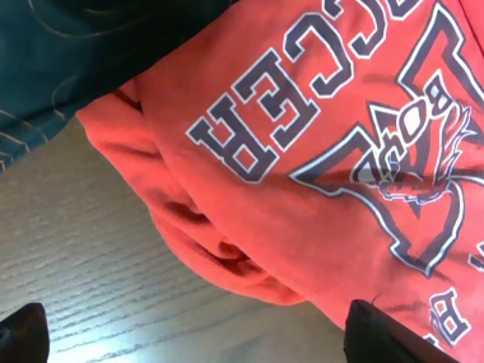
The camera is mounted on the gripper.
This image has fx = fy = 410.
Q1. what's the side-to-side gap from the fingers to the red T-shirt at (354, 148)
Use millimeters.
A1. right by 96 millimeters

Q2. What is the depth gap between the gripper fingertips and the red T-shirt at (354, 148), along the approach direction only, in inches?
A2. 6.5 inches

